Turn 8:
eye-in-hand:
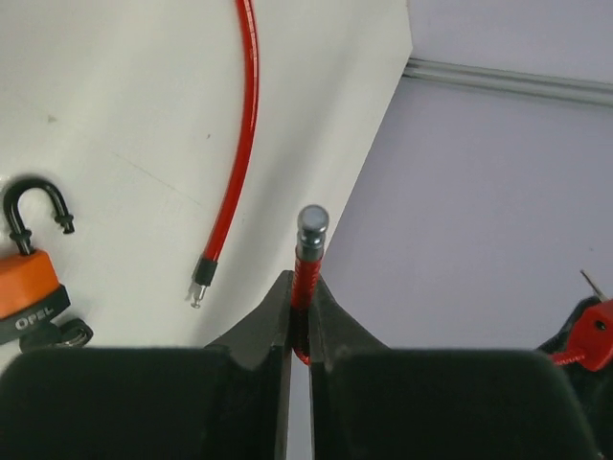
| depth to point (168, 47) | 26cm |
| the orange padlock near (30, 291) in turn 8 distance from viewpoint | 21cm |
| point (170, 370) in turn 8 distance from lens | 3cm |
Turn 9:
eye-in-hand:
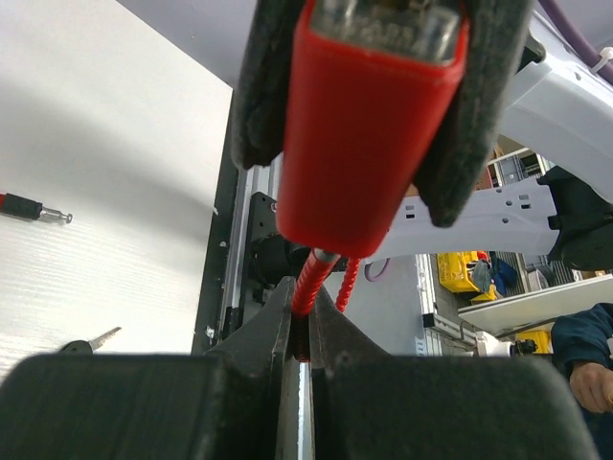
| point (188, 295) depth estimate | 40cm |
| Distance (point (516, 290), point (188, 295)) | 343cm |
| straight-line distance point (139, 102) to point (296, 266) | 26cm |
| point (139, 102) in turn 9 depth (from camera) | 43cm |
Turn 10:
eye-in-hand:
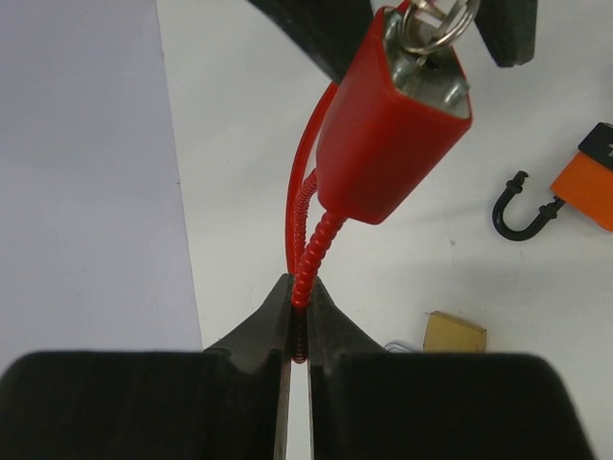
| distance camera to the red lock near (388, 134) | 6cm |
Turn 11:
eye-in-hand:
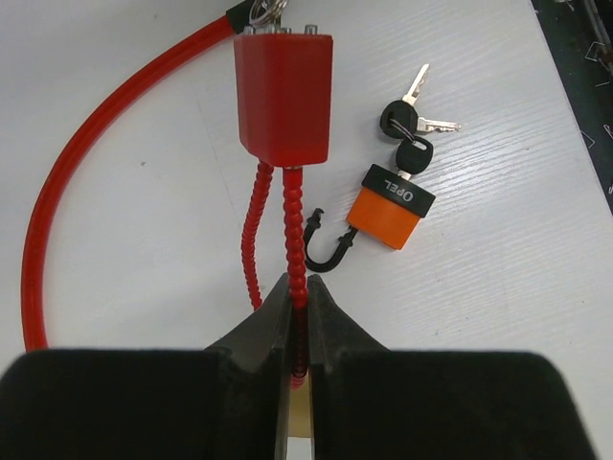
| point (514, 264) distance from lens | 25cm |
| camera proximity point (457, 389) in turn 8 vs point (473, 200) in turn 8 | point (457, 389) in turn 8 |
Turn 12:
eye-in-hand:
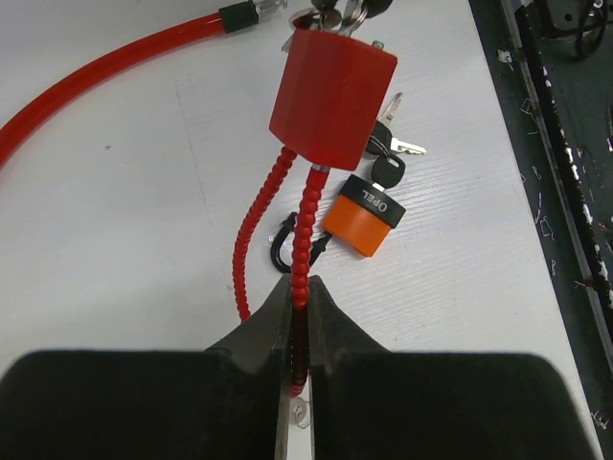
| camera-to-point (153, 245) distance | 26cm |
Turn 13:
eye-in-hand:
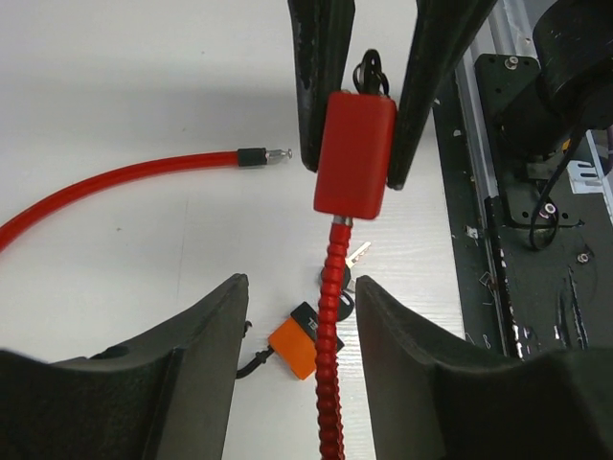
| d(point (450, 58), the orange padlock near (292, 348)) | 23cm |
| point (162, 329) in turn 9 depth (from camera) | 37cm |
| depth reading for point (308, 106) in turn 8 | 44cm |
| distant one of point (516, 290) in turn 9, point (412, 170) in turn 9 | point (516, 290) in turn 9 |
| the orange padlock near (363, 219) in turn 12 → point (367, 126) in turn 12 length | 16cm |
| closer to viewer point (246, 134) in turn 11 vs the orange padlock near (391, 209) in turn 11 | point (246, 134) in turn 11 |
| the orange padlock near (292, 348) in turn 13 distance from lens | 28cm |
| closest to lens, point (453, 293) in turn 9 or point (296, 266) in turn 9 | point (296, 266) in turn 9 |
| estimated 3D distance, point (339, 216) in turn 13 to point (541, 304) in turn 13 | 31cm |
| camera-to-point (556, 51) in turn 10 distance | 22cm |
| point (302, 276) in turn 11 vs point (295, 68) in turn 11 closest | point (295, 68) in turn 11 |
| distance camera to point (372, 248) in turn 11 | 26cm |
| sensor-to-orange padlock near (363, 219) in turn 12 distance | 25cm |
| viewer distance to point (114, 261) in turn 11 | 28cm |
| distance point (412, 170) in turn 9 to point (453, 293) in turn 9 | 318cm |
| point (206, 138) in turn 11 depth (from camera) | 27cm |
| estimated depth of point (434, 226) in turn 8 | 65cm |
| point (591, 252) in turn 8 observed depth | 56cm |
